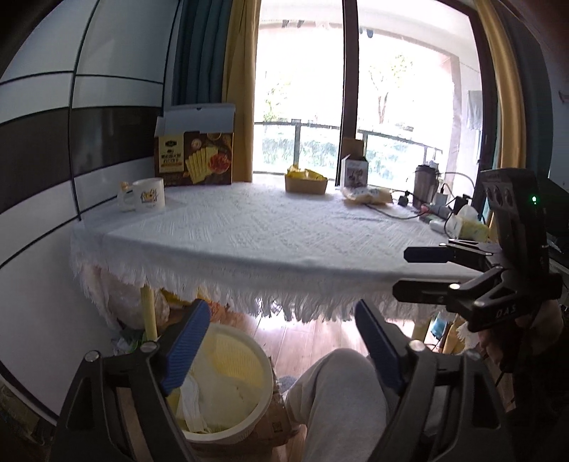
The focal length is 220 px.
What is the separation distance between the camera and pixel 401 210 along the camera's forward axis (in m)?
0.667

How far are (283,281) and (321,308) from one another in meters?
0.083

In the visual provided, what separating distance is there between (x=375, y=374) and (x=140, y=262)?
53.8 cm

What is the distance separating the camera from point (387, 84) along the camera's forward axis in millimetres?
1813

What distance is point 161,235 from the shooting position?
41.5 cm

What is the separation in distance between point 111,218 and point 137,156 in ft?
1.446

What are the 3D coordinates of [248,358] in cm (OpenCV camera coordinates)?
(-6.0, 21.2, 35.9)

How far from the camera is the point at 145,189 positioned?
1.665 feet

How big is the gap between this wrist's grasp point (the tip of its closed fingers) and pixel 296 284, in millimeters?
232

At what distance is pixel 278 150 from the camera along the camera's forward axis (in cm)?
246.7

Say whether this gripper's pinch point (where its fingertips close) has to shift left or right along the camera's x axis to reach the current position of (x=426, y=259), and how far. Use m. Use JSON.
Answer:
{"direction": "right", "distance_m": 0.168}

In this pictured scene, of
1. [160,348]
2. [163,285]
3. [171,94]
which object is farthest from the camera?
[171,94]

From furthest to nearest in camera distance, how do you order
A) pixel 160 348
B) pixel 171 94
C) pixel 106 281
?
pixel 171 94
pixel 106 281
pixel 160 348

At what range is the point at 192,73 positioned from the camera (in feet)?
2.315

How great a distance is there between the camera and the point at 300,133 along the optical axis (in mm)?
2296

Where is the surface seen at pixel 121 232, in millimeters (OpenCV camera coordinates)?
(-373, -23, 410)

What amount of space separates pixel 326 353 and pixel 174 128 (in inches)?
50.52

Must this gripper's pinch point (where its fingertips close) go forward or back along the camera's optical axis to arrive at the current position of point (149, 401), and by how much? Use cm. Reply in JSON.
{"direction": "back", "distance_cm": 8.7}

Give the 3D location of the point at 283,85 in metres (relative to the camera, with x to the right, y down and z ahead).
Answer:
(0.023, -1.740, 1.979)

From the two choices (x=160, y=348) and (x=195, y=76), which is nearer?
(x=160, y=348)

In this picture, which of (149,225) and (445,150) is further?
(445,150)

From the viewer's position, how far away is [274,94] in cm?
205.2

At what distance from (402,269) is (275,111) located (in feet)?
7.856

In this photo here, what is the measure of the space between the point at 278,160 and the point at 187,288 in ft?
7.824

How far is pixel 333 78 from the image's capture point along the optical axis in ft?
5.877

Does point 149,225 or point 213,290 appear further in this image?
point 149,225

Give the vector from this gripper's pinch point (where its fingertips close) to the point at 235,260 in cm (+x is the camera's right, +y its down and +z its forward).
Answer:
(-7.6, -0.5, 23.1)
